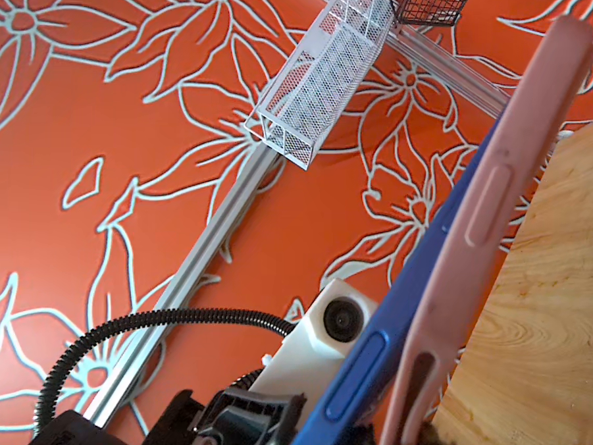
Input: Give a pixel on a phone, and its distance along the optical axis in metres.
Output: (357, 379), 0.087 meters
Input: How much distance lies between the spot at pixel (131, 52) and the spot at pixel (524, 283), point to point in metres?
Output: 0.700
Input: Where in the image can you see any case wall?
Output: (459, 256)
Input: What distance separates the spot at pixel (204, 153) from the camera in metres?
Output: 0.760
